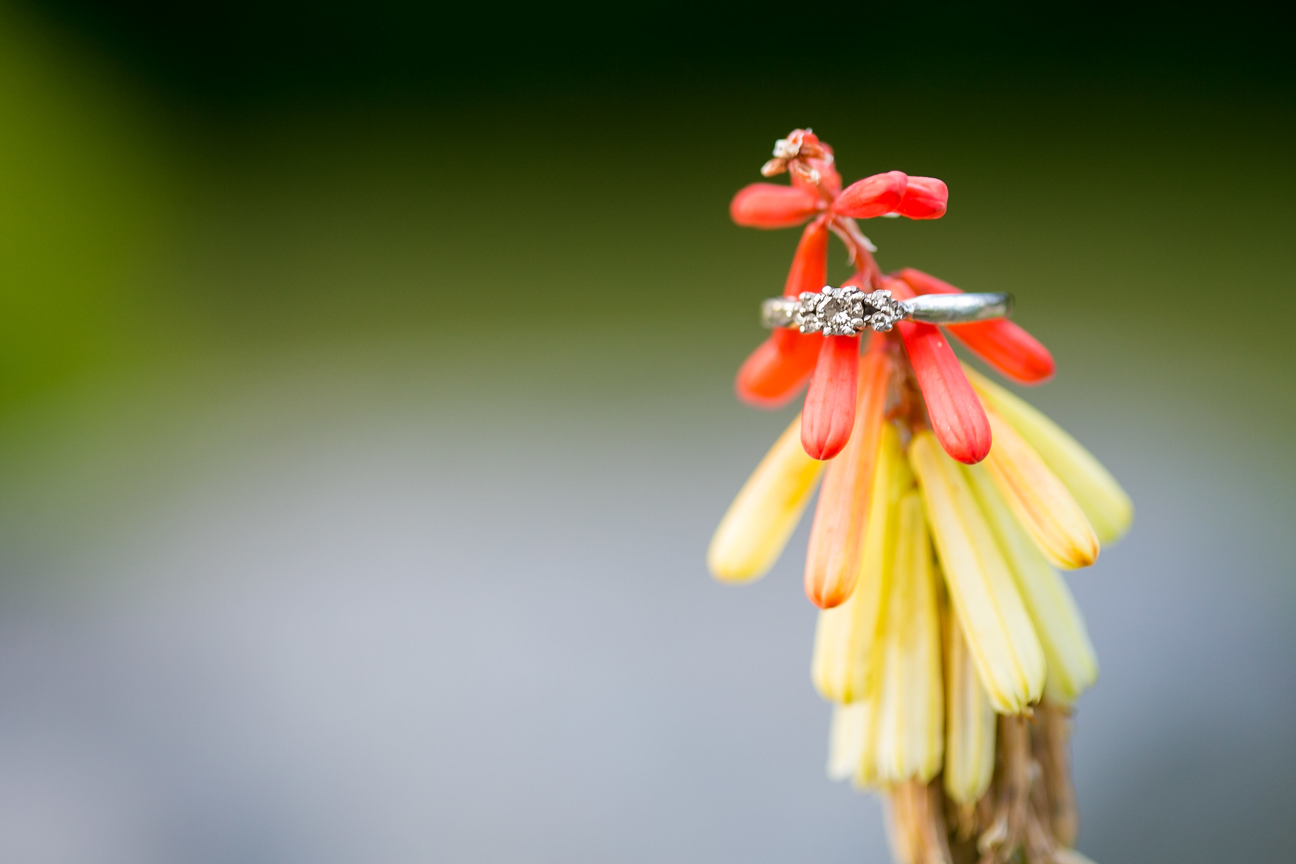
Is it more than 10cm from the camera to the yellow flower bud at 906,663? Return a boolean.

false

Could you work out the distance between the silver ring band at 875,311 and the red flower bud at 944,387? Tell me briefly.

That's roughly 0.8cm.

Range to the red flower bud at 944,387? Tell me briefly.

About 7.1cm from the camera.

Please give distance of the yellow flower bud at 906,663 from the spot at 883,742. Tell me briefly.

Around 0.7cm.

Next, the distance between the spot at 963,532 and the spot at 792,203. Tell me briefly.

Just about 3.1cm.

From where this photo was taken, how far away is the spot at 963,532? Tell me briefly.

Somewhere near 7.9cm.

